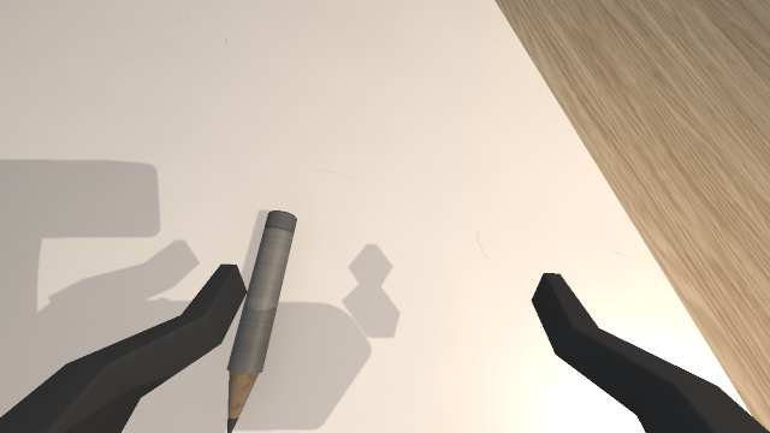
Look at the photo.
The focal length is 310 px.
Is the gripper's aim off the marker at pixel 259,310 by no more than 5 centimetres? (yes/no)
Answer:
No.
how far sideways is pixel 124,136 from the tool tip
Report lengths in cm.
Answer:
Left: 16 centimetres.
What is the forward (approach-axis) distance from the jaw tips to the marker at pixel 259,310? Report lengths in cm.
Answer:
Approx. 2 centimetres.
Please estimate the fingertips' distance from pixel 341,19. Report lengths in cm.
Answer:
Approx. 22 centimetres.
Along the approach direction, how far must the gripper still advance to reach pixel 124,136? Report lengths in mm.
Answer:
Approx. 107 millimetres.
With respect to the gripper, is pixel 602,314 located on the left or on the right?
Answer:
Right.
